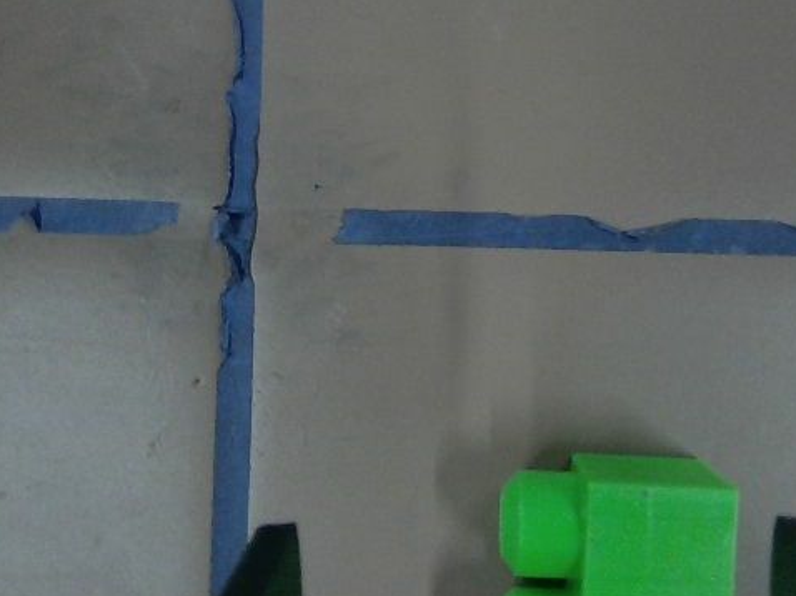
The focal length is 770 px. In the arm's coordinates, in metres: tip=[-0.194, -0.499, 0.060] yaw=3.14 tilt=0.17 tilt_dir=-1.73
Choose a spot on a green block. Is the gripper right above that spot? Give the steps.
Green block: pixel (616, 543)
Going straight down, the gripper lands at: (517, 493)
Gap right in the picture ≈ 0.023 m
Gap up in the picture ≈ -0.010 m
Picture right, in the arm's axes = (cos(yaw), sin(yaw)) = (cos(3.14), sin(3.14)) = (-1.000, 0.002)
Picture up, in the arm's axes = (-sin(yaw), cos(yaw)) = (-0.002, -1.000)
Move = gap right * picture right + gap up * picture up = 0.023 * (-1.000, 0.002) + (-0.010) * (-0.002, -1.000) = (-0.023, 0.010) m
Target = tip + move = (-0.194, -0.499) + (-0.023, 0.010) = (-0.217, -0.489) m
Length of the move = sqrt((-0.023)^2 + 0.010^2) = 0.025 m
Lined up (within 0.02 m)? 0.025 >= 0.02, so no
